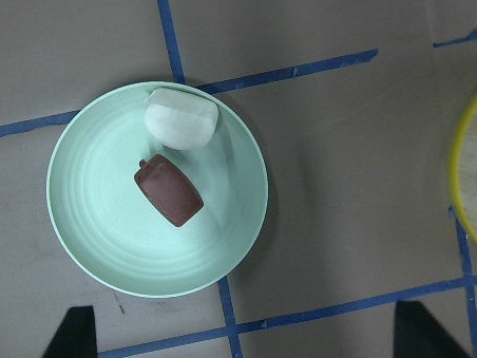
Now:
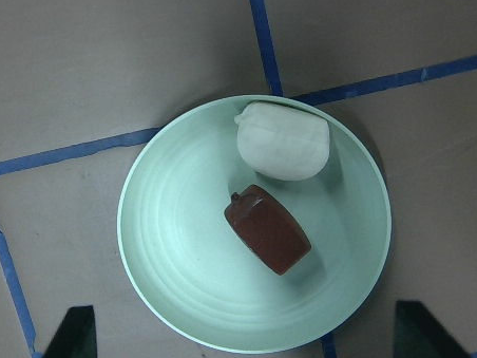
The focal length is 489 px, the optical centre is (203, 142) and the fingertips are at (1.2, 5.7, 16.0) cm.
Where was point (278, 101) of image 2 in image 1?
[177, 88]
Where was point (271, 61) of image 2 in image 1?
[176, 58]
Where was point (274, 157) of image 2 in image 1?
[171, 129]
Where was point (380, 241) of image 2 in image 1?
[260, 201]
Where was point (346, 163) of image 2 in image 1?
[235, 140]
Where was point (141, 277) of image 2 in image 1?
[68, 235]
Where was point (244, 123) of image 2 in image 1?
[149, 103]
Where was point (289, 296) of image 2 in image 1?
[189, 248]
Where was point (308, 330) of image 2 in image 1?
[204, 277]
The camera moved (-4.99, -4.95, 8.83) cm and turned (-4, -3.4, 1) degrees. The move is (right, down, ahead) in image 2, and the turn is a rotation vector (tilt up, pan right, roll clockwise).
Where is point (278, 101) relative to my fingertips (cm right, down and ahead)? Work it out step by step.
Match in image 1: (177, 88)
Lens distortion: small
Without the rotation = (177, 88) rotated by (4, 3.4, -1) degrees = (205, 53)
Shift in x = 205 − 278 = -73 px
Pixels from centre = 205 − 203 = 2 px
Depth = (focal length × move right − pixels from centre × move ahead) / shift = (489 × (-4.99) − 2 × 8.83) / (-73) = (-2440.11 − 17.66) / (-73) = -2457.77 / (-73) = 33.7 cm
Right of the camera = (x − centre x) × depth / focal length = (278 − 203) × 33.7 / 489 = 5.2 cm
Down from the camera = (y − centre y) × depth / focal length = (101 − 142) × 33.7 / 489 = -2.8 cm
From the fingertips = (right, down, depth) − fingertips = (5.2, -2.8, 33.7) − (1.2, 5.7, 16.0) = (4.0, -8.5, 17.7) cm
If I closed now, would that point be between the fingertips? no
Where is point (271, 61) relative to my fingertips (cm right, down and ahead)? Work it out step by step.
Match in image 1: (176, 58)
Lens distortion: small
Without the rotation = (176, 58) rotated by (4, 3.4, -1) degrees = (203, 23)
Shift in x = 203 − 271 = -68 px
Pixels from centre = 203 − 203 = 0 px
Depth = (focal length × move right − pixels from centre × move ahead) / shift = (489 × (-4.99) − 0 × 8.83) / (-68) = (-2440.11 − 0) / (-68) = -2440.11 / (-68) = 35.9 cm
Right of the camera = (x − centre x) × depth / focal length = (271 − 203) × 35.9 / 489 = 5.0 cm
Down from the camera = (y − centre y) × depth / focal length = (61 − 142) × 35.9 / 489 = -5.9 cm
From the fingertips = (right, down, depth) − fingertips = (5.0, -5.9, 35.9) − (1.2, 5.7, 16.0) = (3.8, -11.6, 19.9) cm
If I closed now, would that point be between the fingertips? no
